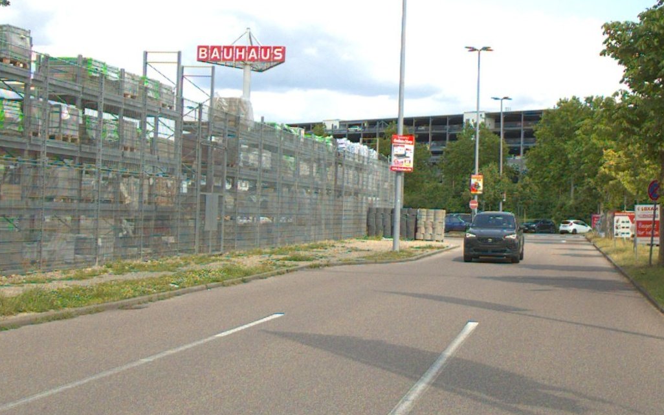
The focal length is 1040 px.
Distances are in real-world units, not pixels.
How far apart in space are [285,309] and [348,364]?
19.5 ft

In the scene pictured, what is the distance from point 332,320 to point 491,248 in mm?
20612

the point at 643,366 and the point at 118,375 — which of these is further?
the point at 643,366

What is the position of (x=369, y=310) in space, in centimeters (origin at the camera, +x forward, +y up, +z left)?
(1629, -153, -58)

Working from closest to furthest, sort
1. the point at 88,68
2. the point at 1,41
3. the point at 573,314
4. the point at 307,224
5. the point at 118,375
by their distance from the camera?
the point at 118,375
the point at 573,314
the point at 1,41
the point at 88,68
the point at 307,224

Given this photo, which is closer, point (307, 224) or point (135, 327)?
point (135, 327)

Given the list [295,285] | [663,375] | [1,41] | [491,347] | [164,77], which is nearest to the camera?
[663,375]

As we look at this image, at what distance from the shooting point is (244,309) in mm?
16477

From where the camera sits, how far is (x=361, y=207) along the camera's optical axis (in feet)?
176

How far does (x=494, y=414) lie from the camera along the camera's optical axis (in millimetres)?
8133

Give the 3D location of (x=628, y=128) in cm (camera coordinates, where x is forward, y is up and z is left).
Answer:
(2828, 205, -805)

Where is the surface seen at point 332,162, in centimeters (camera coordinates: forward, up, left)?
(4658, 190, -5)

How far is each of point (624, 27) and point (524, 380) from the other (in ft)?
45.3

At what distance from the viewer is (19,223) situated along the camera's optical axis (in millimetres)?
20009

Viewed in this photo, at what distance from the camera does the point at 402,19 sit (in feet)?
122

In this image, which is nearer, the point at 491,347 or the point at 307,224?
the point at 491,347

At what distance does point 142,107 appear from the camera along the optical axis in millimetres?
25408

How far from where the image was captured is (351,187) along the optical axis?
51.0 m

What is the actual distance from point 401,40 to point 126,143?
1406 cm

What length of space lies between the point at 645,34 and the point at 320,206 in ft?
79.0

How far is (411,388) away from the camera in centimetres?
931

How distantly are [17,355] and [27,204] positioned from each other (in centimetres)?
984

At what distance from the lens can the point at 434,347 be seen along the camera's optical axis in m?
12.0
